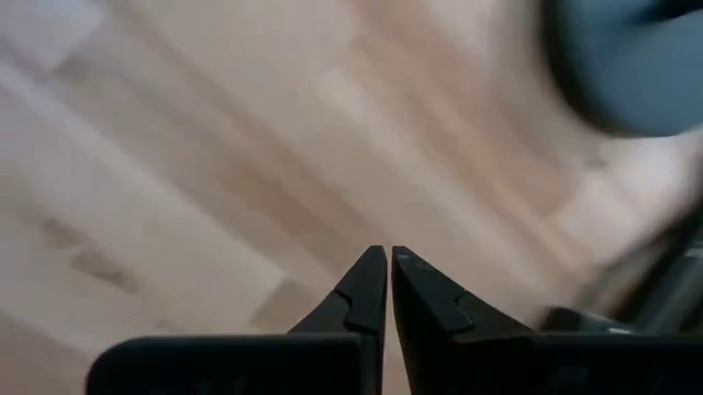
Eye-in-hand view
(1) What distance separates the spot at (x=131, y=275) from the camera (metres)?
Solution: 0.179 metres
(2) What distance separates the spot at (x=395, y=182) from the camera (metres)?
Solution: 0.209 metres
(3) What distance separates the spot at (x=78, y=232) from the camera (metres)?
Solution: 0.171 metres
